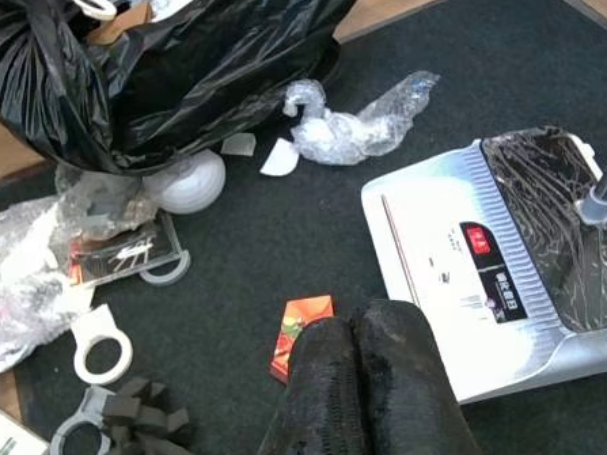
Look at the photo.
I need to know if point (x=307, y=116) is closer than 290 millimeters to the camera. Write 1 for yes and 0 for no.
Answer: 0
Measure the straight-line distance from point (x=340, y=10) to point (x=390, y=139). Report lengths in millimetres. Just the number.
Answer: 172
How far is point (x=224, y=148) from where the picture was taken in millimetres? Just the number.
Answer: 744
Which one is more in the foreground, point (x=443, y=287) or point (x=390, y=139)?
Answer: point (x=443, y=287)
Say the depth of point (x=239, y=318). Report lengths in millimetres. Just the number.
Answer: 619
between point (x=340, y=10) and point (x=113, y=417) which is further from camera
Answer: point (x=340, y=10)
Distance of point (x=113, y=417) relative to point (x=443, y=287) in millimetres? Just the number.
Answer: 336
